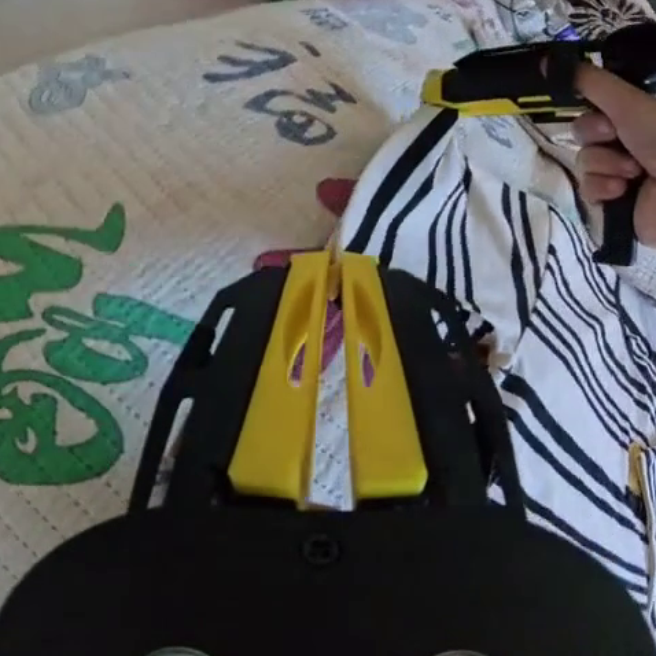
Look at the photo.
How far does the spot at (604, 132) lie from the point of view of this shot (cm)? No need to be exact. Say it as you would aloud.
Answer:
Fourteen centimetres
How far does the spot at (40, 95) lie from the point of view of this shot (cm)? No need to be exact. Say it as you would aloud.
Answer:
Sixteen centimetres
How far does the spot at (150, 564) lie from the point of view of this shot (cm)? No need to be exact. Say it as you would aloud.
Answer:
Five centimetres
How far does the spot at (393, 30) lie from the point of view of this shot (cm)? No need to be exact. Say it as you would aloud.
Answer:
Thirty-six centimetres
